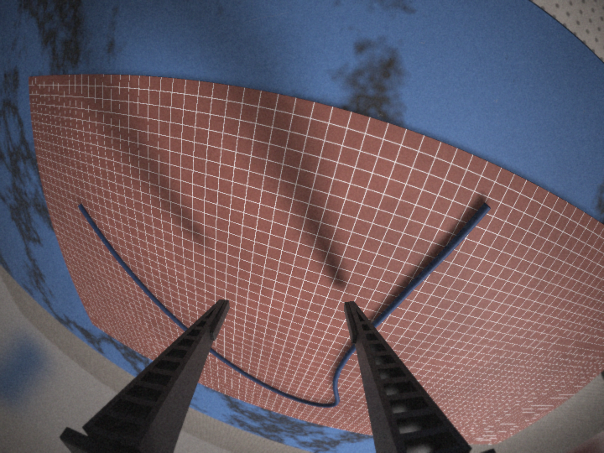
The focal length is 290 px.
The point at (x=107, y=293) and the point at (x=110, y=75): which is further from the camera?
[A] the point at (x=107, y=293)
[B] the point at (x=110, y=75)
A
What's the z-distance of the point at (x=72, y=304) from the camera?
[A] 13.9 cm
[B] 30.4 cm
B
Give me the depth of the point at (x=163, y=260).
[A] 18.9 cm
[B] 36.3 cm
A
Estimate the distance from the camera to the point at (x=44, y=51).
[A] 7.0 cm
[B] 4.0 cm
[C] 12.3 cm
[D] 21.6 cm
C
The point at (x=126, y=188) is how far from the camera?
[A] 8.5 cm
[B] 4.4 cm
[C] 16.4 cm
C
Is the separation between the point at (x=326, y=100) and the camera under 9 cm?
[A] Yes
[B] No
B
